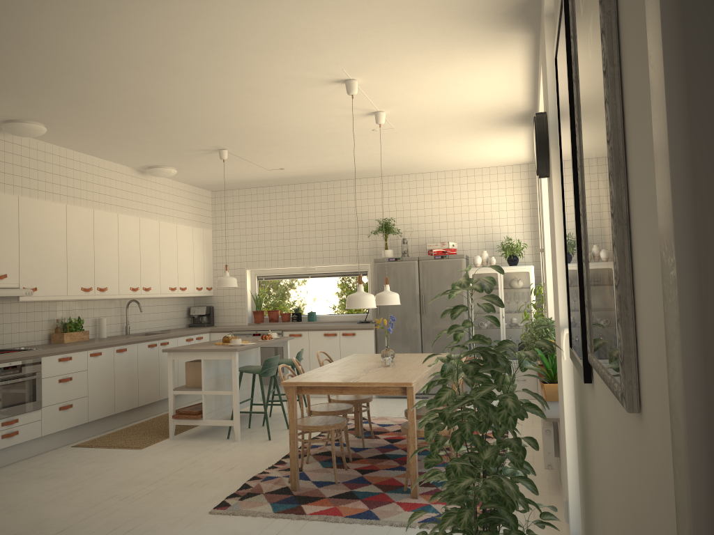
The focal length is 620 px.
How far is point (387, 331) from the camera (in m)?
5.04
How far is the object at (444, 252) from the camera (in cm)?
784.3
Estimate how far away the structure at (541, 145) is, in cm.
350.2
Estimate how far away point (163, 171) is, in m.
7.31
